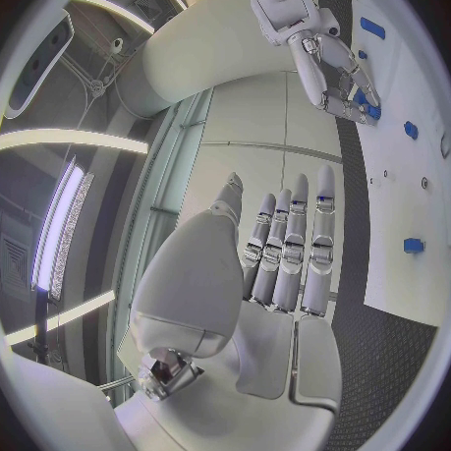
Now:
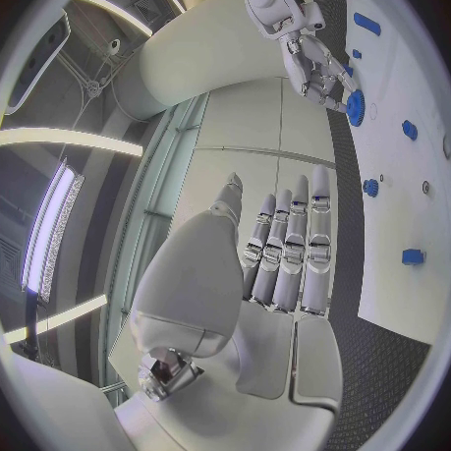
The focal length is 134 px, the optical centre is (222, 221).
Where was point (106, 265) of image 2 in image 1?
[113, 262]
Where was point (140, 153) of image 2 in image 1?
[145, 150]
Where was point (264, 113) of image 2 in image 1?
[269, 108]
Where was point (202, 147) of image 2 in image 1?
[208, 143]
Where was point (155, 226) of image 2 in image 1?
[162, 222]
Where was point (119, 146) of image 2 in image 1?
[124, 144]
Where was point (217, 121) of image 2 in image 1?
[222, 116]
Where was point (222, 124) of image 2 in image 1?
[227, 119]
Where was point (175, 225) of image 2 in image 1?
[182, 221]
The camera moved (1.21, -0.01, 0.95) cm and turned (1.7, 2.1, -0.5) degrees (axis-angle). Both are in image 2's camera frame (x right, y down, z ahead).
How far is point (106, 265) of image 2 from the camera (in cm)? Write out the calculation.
Same point in image 1: (113, 262)
Lens distortion: too large to triangulate
Estimated depth ≈ 112.9 cm
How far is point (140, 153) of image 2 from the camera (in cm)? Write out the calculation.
Same point in image 1: (145, 150)
Lens distortion: too large to triangulate
Estimated depth ≈ 123.0 cm
